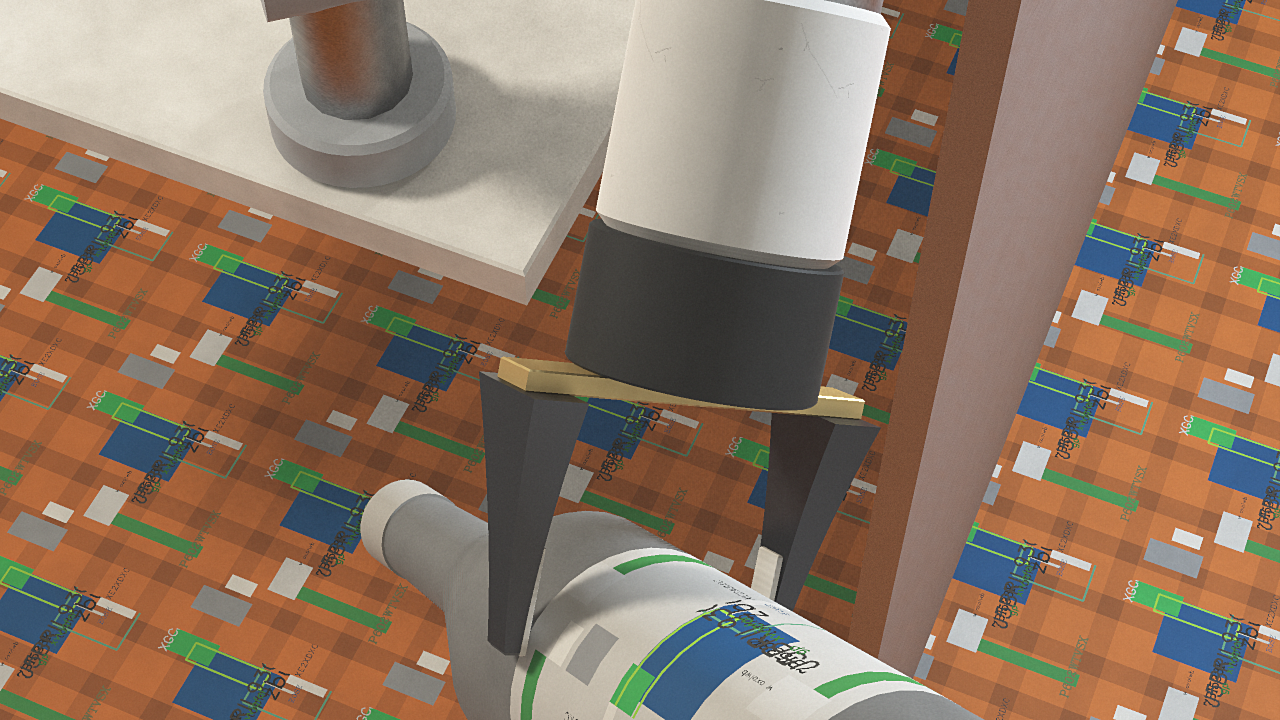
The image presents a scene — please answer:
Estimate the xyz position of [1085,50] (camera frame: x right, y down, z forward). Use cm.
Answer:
(25.4, -17.6, 118.9)

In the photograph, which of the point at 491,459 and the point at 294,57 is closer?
the point at 491,459

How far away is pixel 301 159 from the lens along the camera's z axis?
112.6 cm

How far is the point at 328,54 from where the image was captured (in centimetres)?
107.8

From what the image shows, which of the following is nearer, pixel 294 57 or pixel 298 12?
pixel 298 12

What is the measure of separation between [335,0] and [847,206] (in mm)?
548

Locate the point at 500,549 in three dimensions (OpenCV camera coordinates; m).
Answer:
(-0.036, 0.050, 0.545)

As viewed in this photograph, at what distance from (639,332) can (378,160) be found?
0.609 meters

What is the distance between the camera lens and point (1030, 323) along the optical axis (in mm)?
1601

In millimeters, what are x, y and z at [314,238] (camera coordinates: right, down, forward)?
(-310, -116, 1988)

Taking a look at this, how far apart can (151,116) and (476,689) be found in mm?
672

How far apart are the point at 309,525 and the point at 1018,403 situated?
0.633 m

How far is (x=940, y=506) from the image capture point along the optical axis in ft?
4.370

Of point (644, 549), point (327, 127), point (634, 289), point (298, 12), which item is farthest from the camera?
point (327, 127)

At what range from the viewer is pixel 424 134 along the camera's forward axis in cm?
112.2

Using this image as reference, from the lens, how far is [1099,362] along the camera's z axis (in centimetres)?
191.0

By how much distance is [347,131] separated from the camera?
3.656 ft

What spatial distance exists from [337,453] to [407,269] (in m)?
0.210

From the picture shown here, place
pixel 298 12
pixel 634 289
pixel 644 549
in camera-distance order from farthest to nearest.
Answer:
1. pixel 298 12
2. pixel 644 549
3. pixel 634 289

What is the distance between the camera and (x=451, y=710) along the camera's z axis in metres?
1.713

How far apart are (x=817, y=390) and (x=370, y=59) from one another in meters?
0.586

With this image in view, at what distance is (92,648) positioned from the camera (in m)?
1.744
